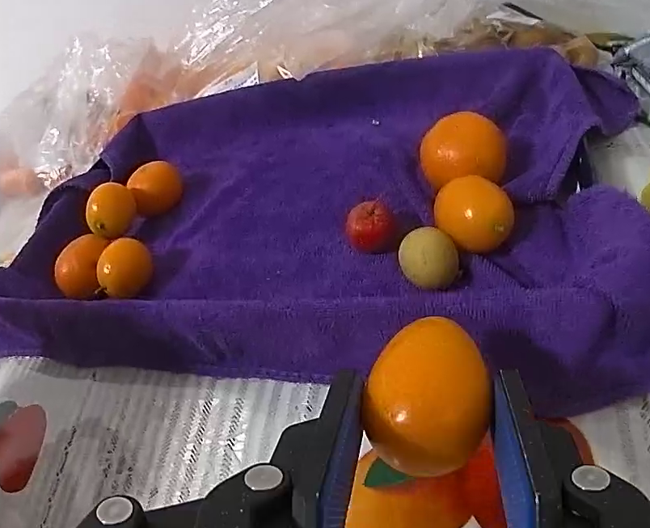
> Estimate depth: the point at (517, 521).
Close to 7.4 centimeters.
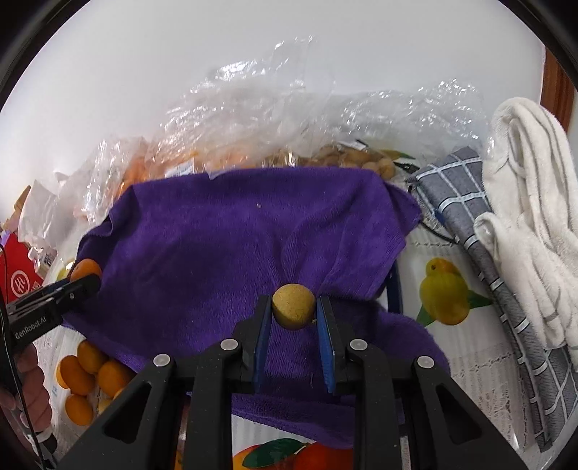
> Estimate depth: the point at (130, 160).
Close to 25.4 centimeters.
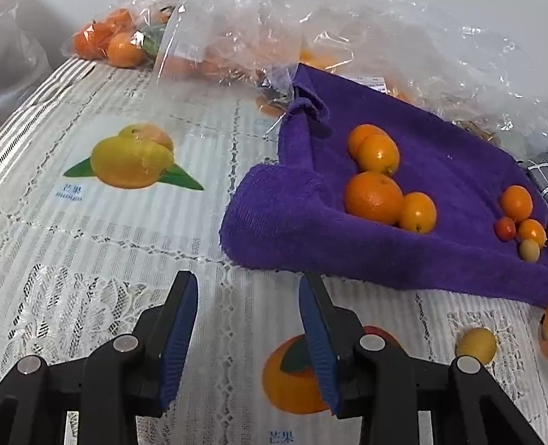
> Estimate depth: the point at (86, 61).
Close to 26.1 centimeters.
